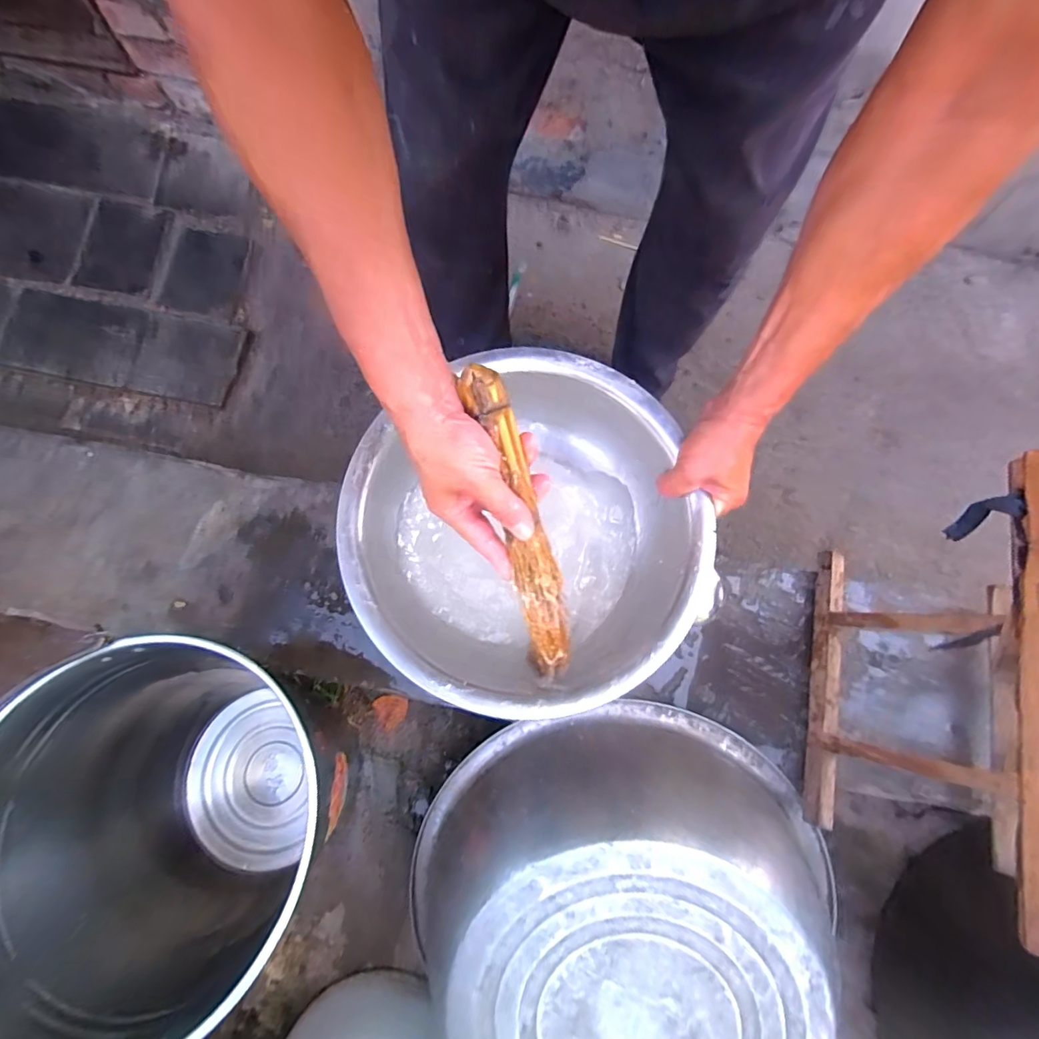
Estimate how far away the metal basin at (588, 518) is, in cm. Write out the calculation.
Edge pixels: (337, 533), (715, 533)
True span across the view ≈ 36.6 cm
Apparent span = 715 - 337 = 378 px
Focal length ≈ 500 px
Distance from the camera = focal length × true span / apparent span = 500 × 36.6 / 378 = 48.4 cm
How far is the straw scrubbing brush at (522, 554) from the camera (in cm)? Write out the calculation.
Edge pixels: (475, 363), (560, 670)
True span across the view ≈ 24.3 cm
Apparent span = √((560 - 475)² + (670 - 363)²) = 319 px
Distance from the camera = focal length × true span / apparent span = 500 × 24.3 / 319 = 38.1 cm
